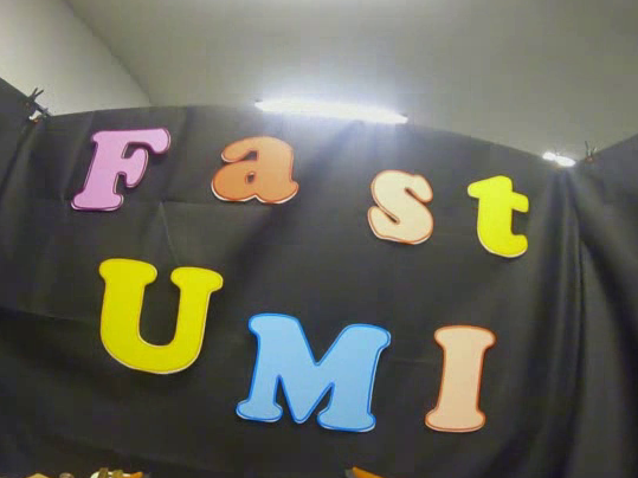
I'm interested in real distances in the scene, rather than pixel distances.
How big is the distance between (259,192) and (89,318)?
584 millimetres

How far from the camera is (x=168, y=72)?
2.709 m

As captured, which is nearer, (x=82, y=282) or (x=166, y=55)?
(x=82, y=282)

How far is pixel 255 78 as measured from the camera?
2.816m

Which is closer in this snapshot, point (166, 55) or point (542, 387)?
point (542, 387)

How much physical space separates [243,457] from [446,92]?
9.629 feet

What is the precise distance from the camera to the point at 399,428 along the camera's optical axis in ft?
2.614

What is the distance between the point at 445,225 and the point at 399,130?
0.390m

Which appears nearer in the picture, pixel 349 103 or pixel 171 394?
pixel 171 394

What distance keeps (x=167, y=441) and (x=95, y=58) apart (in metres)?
2.902

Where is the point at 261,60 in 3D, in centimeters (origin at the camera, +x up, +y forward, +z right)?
(157.7, 261.1, -35.2)

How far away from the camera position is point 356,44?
2.355 metres

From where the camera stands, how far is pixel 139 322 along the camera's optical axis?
82.9 cm

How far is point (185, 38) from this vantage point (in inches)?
91.73

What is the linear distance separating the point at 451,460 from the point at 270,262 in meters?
0.733

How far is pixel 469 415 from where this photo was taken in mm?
810

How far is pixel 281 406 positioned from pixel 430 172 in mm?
860

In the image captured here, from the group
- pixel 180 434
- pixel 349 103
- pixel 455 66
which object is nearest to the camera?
pixel 180 434

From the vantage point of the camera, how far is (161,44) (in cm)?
236.9

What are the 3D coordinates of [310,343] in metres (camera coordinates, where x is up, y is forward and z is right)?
(-0.279, 0.869, -0.016)

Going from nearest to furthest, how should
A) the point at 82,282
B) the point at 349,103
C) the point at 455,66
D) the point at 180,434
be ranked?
the point at 180,434 → the point at 82,282 → the point at 455,66 → the point at 349,103

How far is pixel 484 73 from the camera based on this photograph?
231.7cm

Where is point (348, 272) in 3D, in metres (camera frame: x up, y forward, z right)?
(-0.093, 0.951, 0.075)
